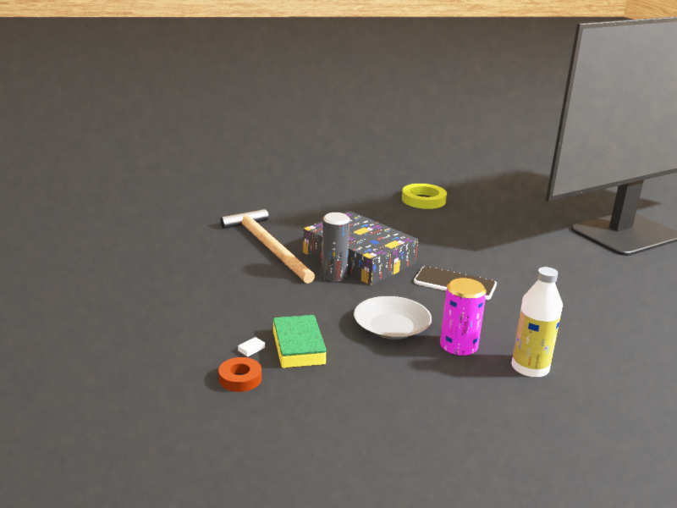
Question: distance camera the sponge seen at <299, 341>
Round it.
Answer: 1.2 metres

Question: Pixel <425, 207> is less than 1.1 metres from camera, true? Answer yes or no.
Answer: no

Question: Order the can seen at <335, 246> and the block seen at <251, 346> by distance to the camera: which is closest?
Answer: the block

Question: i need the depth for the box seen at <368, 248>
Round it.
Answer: 1.5 metres

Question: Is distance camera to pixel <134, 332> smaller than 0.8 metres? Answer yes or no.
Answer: no

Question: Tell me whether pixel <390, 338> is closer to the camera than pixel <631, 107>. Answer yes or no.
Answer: yes

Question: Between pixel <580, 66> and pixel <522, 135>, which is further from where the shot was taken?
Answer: pixel <522, 135>

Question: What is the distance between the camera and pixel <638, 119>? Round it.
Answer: 1.6 metres

